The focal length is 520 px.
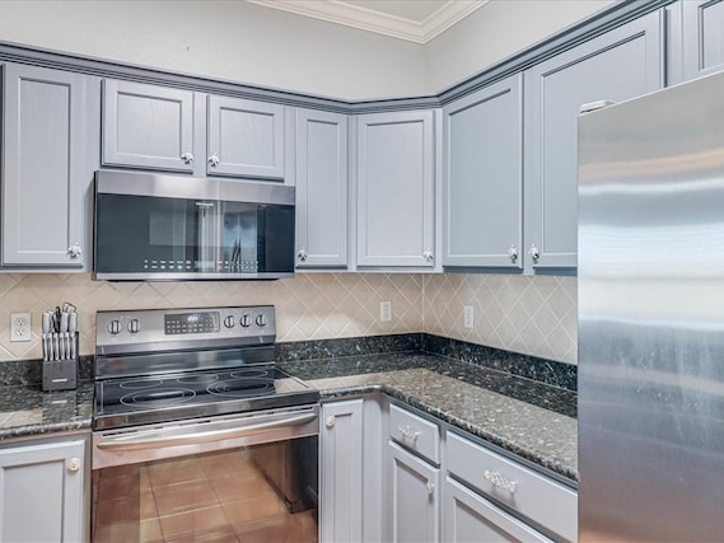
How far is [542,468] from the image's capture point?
140 centimetres

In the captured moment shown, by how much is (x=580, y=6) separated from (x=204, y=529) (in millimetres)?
2431

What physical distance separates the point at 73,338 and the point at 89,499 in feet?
2.11

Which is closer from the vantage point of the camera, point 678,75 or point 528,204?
point 678,75

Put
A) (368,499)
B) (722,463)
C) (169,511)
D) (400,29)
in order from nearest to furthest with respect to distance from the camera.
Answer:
(722,463) < (169,511) < (368,499) < (400,29)

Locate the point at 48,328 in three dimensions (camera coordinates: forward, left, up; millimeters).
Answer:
(2026, 1208, -221)

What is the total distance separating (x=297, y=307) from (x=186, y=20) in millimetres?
1446

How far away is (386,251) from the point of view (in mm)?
2420

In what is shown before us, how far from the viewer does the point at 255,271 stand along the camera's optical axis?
7.20 ft

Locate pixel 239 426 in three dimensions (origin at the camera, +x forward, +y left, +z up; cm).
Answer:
(188, 44, -56)

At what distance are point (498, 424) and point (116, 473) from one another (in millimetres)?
1250

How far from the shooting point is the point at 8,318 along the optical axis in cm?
211

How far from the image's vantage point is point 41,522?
5.38 ft

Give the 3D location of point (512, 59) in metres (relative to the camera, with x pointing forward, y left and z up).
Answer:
(1.91, -0.55, 0.78)

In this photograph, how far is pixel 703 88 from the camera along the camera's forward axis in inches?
31.9

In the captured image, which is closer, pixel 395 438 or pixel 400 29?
pixel 395 438

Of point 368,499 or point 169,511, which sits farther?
point 368,499

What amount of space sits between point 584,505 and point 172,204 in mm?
1726

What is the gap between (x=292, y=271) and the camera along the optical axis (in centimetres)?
227

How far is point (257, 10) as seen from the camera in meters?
2.58

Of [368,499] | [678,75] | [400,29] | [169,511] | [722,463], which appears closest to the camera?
[722,463]

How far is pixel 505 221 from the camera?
194 cm

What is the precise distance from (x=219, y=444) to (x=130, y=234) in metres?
0.85
